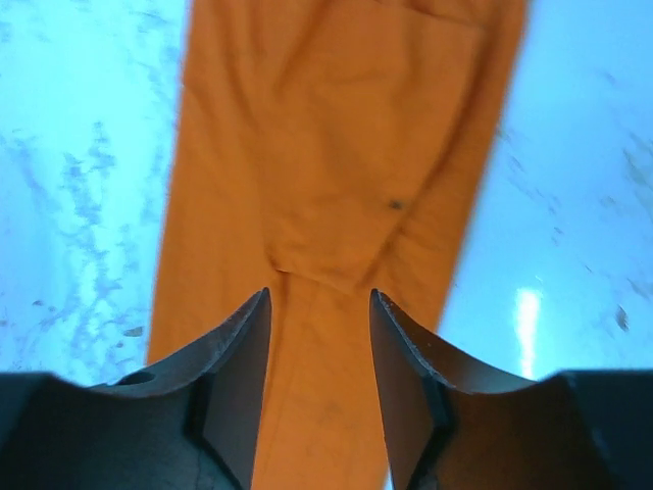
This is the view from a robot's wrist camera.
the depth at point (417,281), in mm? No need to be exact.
Maybe 243 mm.
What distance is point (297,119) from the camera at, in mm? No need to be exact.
262 mm from the camera.
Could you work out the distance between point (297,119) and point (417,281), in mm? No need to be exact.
I get 130 mm.
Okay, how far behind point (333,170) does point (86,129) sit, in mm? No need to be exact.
95 mm behind.
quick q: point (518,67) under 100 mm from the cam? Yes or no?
no
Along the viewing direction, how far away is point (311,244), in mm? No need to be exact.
263 mm, roughly.
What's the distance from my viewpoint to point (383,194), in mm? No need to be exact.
243 mm, roughly.
